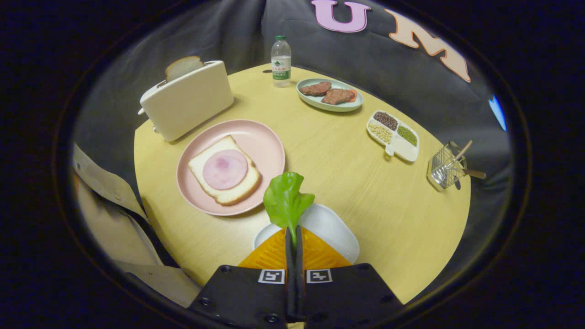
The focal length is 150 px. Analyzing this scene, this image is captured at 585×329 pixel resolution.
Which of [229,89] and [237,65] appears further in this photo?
[237,65]

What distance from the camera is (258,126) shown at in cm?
28.6

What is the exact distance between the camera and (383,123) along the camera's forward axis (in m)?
0.337

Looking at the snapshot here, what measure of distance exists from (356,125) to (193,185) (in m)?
0.401

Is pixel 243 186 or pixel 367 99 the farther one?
pixel 367 99

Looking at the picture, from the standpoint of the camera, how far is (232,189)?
0.720 feet

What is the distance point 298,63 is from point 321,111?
52.8 centimetres

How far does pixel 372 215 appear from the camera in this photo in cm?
23.6

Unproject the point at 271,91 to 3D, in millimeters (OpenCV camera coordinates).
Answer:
(-81, -296, 423)

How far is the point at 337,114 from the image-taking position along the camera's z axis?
37.1 centimetres

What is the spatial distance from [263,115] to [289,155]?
156 mm

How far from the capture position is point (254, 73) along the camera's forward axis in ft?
1.701

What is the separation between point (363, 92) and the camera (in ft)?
1.543

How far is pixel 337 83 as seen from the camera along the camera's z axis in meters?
0.435

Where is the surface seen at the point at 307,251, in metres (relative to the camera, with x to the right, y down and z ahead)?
(0.008, 0.070, 0.098)

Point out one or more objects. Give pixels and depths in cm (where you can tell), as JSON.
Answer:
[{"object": "ham-topped bread", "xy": [224, 170], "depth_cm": 23.0}, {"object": "leafy greens", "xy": [286, 198], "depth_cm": 15.3}, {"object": "white tray", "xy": [336, 231]}, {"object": "counter", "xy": [347, 169], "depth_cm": 28.7}]

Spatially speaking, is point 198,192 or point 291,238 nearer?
point 291,238

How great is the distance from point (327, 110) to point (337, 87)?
17.6cm
